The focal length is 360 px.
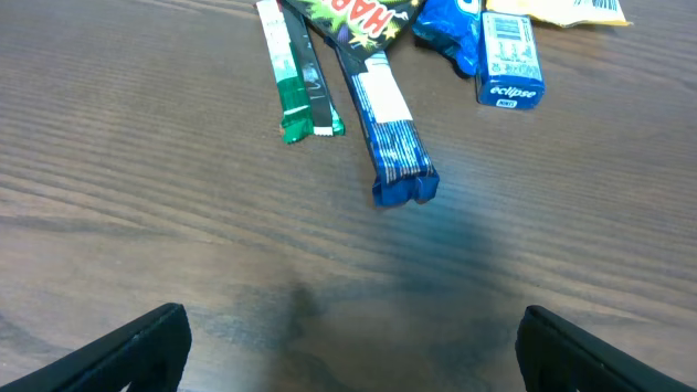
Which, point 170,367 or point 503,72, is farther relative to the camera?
point 503,72

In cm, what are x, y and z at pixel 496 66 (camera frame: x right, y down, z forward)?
(9.7, -8.5, 23.3)

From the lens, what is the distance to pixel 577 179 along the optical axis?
0.722 ft

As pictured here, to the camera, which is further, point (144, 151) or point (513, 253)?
point (144, 151)

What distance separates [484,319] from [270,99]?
0.604 ft

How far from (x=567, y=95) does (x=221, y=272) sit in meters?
0.259

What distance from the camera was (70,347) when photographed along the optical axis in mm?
162

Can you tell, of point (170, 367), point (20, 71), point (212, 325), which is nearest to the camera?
point (170, 367)

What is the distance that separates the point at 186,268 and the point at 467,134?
18.5cm

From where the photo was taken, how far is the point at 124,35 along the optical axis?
264 mm

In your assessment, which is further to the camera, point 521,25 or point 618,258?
point 521,25

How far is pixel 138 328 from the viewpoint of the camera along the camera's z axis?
0.252ft

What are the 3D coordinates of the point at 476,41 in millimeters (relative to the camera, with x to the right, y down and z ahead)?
(88, -106, 244)

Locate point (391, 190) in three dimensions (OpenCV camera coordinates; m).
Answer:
(0.024, -0.003, 0.196)

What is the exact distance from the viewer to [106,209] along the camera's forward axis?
0.196 metres

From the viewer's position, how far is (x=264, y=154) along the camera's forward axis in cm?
21.8

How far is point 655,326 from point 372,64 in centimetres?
21.1

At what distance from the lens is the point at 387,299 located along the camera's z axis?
17.9 cm

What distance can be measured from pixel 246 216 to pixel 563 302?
0.567 feet

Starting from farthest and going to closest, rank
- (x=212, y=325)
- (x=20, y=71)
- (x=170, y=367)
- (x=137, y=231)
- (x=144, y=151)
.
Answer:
(x=20, y=71)
(x=144, y=151)
(x=137, y=231)
(x=212, y=325)
(x=170, y=367)

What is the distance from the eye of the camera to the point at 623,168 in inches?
8.90

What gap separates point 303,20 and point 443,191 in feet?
0.507

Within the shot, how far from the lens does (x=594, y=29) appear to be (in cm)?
29.5
